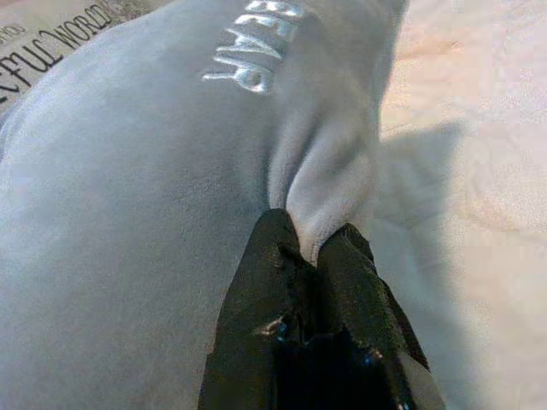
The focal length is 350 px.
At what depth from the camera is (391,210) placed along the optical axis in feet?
1.029

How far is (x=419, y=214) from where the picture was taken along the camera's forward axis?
295 mm

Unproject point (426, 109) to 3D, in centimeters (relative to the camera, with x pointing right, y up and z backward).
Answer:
(17.2, 10.3, -38.3)

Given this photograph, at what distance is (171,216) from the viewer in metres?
0.100

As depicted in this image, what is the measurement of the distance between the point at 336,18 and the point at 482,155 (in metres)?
0.213

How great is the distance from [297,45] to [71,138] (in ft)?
0.307

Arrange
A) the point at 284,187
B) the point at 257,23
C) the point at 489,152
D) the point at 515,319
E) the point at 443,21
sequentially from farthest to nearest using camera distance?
the point at 443,21 → the point at 489,152 → the point at 515,319 → the point at 257,23 → the point at 284,187

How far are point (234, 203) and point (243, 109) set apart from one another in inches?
1.47

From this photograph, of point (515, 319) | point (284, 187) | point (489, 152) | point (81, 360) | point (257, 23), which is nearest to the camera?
point (81, 360)

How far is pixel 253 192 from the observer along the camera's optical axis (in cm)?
10.4

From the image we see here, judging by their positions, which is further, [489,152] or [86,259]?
[489,152]

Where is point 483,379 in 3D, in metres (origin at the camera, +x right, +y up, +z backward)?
(0.122, -0.101, -0.199)

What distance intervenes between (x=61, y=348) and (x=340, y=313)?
0.064m

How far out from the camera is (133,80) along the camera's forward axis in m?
0.138

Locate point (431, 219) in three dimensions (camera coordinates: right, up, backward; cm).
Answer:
(13.2, -1.3, -28.6)

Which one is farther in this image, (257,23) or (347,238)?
(257,23)

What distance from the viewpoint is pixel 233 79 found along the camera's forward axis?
13.0 centimetres

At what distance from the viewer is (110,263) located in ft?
0.303

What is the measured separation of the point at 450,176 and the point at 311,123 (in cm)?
24.0

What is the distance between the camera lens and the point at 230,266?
0.092 meters

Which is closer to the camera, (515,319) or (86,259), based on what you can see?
(86,259)

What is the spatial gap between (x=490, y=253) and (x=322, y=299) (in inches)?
8.85

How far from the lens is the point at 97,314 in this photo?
3.32 inches
